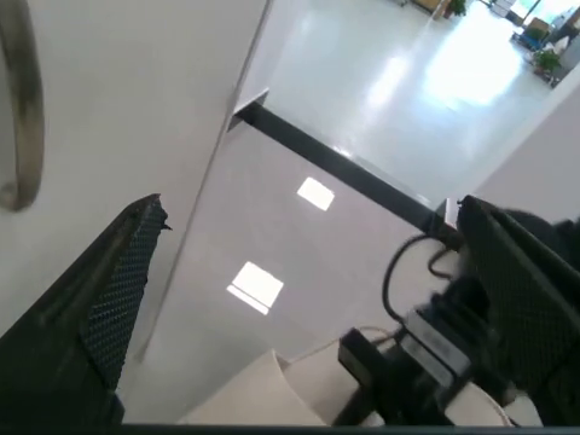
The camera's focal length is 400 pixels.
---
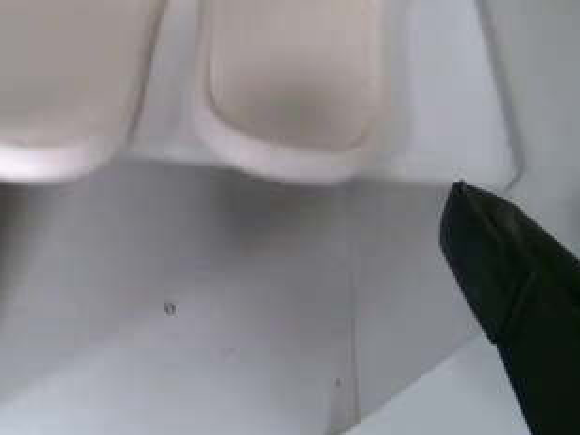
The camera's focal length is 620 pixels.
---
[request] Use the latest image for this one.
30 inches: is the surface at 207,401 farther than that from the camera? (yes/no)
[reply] no
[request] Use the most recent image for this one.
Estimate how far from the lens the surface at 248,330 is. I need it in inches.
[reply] 18.9 inches
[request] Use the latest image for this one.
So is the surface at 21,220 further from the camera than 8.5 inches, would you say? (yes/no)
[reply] yes
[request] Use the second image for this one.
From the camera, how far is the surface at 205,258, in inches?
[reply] 19.9 inches
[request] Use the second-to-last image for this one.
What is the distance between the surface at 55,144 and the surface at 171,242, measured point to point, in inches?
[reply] 12.1 inches
